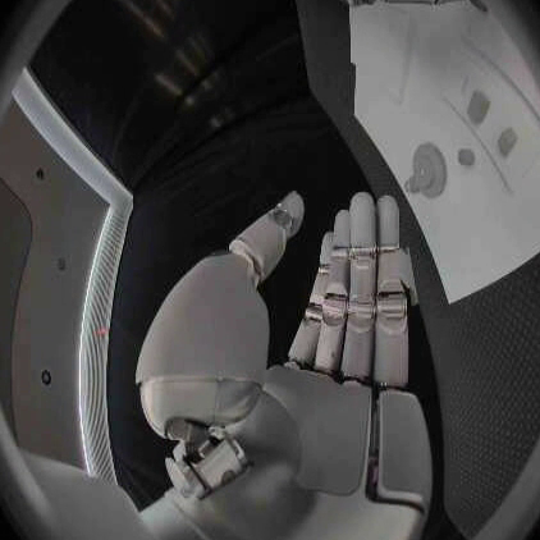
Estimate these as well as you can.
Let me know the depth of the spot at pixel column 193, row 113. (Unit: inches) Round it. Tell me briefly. 37 in.
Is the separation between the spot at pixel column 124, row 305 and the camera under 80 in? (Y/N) Y
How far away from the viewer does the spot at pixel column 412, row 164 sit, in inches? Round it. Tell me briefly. Estimated at 6 in.
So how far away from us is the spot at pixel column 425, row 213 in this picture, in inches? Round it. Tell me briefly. Depth: 6 in.
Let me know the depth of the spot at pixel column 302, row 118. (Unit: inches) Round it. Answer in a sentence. It's about 34 in away.
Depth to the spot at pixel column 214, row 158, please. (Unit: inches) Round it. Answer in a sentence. I'd say 39 in.
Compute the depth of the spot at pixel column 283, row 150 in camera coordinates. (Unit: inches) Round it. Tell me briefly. Looks like 33 in.
